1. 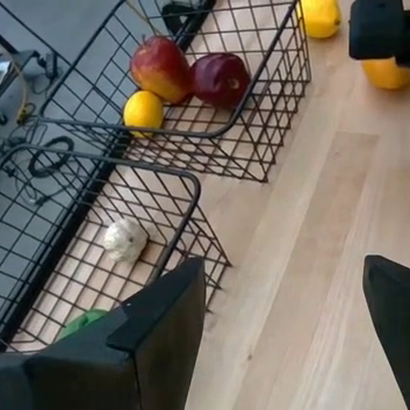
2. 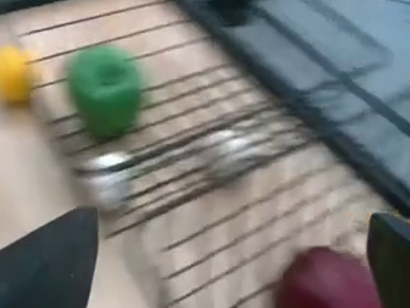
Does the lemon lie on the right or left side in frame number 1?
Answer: Left
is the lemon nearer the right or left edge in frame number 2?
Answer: Left
